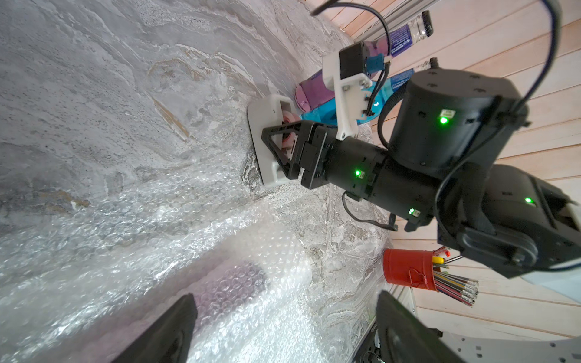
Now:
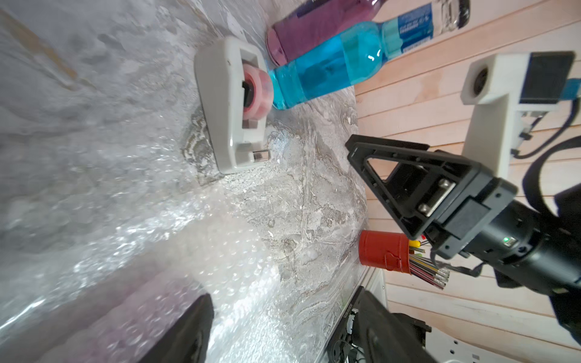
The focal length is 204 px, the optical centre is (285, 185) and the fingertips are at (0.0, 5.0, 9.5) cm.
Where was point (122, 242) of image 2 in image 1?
[212, 232]
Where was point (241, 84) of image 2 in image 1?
[281, 124]
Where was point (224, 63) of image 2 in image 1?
[271, 111]
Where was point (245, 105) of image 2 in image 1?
[283, 137]
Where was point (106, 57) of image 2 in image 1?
[202, 121]
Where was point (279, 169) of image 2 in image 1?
[307, 190]
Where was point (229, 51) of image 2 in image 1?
[273, 103]
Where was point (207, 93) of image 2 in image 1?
[257, 136]
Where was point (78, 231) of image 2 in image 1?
[188, 225]
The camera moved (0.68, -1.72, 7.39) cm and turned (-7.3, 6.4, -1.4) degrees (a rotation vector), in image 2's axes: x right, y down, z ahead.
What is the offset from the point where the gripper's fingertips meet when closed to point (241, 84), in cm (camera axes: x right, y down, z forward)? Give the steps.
In image 1: (281, 124)
Lens distortion: small
With the camera's turn undone = (281, 124) rotated by (7.3, -6.4, 1.4) degrees = (259, 93)
Parallax in x = 259 - 241 = 18 px
Pixels from centre = 259 - 285 = -26 px
Depth = (focal length * move right - pixels from centre * move ahead) / parallax = (204 * 0.68 - (-26) * 7.39) / 18 = (138.72 - (-192.14)) / 18 = 330.86 / 18 = 18.4 cm
Right of the camera: about -4.0 cm
Down from the camera: about -8.5 cm
From the fingertips = (right, down, depth) - fingertips = (-4.0, -8.5, 18.4) - (0.0, 5.0, 9.5) = (-4.0, -13.5, 8.9) cm
Between the fingers? no
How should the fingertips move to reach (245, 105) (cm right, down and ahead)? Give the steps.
In image 1: (283, 137)
Lens distortion: small
With the camera's turn undone = (283, 137) rotated by (7.3, -6.4, 1.4) degrees = (261, 108)
Parallax in x = 261 - 245 = 16 px
Pixels from centre = 261 - 285 = -24 px
Depth = (focal length * move right - pixels from centre * move ahead) / parallax = (204 * 0.68 - (-24) * 7.39) / 16 = (138.72 - (-177.36)) / 16 = 316.08 / 16 = 19.8 cm
Right of the camera: about -3.9 cm
Down from the camera: about -7.3 cm
From the fingertips = (right, down, depth) - fingertips = (-3.9, -7.3, 19.8) - (0.0, 5.0, 9.5) = (-3.9, -12.3, 10.3) cm
Between the fingers? no
